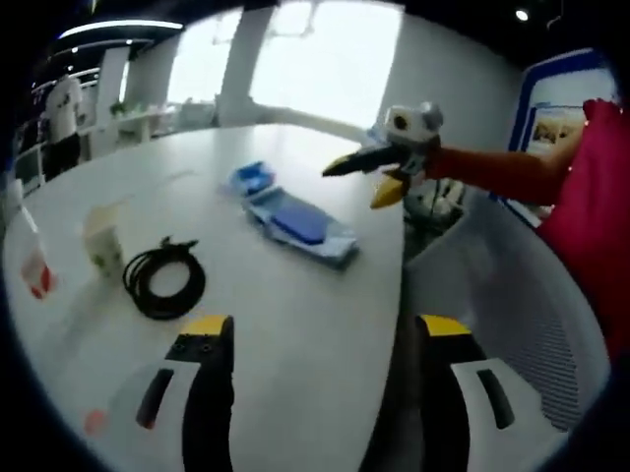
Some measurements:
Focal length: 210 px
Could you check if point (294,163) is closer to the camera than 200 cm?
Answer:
yes
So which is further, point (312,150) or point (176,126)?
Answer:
point (176,126)
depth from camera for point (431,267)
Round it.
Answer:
29 cm
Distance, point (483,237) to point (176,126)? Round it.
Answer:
279 cm
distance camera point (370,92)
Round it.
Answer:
189 cm
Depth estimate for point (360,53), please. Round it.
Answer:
169 cm
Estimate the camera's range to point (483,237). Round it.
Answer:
23 cm
